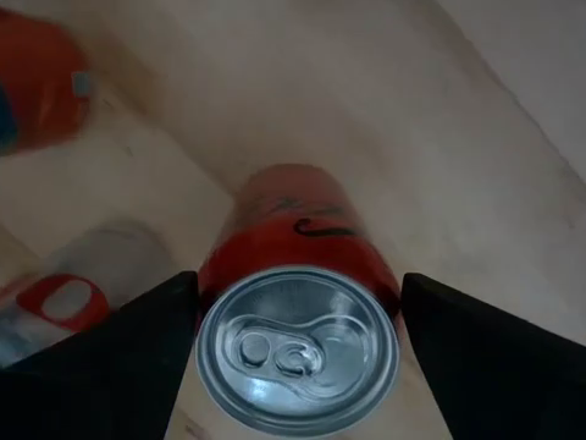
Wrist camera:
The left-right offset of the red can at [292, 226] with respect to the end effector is 0.4 centimetres left.
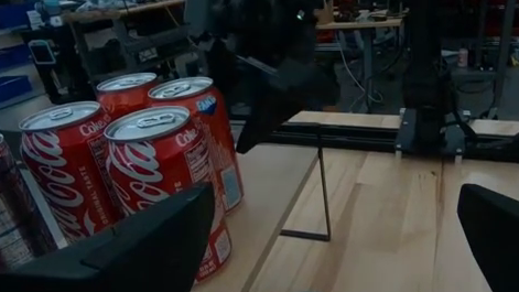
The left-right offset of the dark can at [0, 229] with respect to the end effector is 20.2 centimetres left.
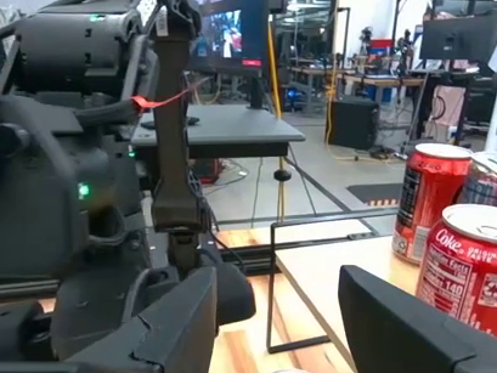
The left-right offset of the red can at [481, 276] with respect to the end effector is 12.3 centimetres right.
